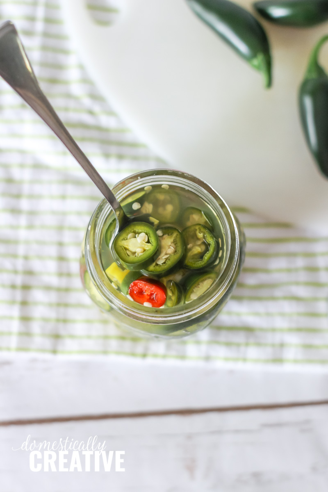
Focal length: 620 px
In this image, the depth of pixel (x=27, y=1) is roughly 0.45 m.
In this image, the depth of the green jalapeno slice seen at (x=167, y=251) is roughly 0.34 m.
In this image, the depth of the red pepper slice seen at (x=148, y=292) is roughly 0.33 m.
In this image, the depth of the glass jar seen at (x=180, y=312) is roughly 0.33 m.
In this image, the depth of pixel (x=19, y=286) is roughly 0.42 m.
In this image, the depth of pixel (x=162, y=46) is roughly 0.45 m.
